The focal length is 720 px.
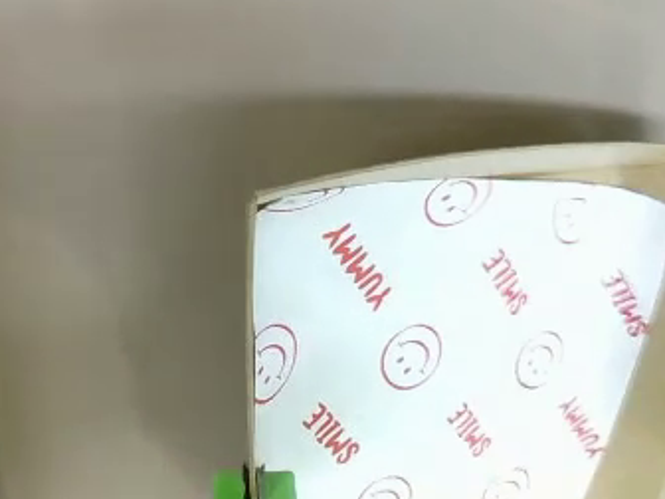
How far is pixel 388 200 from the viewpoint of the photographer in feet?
0.478

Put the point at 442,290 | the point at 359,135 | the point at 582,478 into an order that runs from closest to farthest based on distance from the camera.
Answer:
the point at 442,290 < the point at 359,135 < the point at 582,478

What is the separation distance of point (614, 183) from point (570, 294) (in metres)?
0.030

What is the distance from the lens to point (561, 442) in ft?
0.633

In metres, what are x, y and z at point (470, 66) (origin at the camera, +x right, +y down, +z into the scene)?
(0.036, -0.047, 0.178)

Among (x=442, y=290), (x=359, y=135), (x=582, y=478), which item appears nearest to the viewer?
(x=442, y=290)

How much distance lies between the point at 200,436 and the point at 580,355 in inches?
4.28

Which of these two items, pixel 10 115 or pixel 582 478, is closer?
pixel 10 115

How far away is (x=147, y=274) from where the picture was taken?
7.13 inches

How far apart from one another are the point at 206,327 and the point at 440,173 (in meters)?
0.078

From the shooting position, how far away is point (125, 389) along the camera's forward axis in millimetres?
190

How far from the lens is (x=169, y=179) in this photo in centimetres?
17.5

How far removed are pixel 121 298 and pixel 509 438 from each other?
110 mm

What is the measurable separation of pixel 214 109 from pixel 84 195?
0.039 metres

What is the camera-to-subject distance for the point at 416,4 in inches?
6.75

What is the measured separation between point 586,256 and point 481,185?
4.1 cm

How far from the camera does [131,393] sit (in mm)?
190

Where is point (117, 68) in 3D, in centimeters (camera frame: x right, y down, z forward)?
(-5.1, -4.4, 16.4)

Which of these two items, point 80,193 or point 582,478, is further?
point 582,478

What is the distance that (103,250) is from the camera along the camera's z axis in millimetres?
177

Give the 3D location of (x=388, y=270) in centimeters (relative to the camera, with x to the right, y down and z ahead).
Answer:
(1.2, 0.4, 15.1)

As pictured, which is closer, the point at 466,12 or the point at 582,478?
the point at 466,12

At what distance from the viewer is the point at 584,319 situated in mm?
181
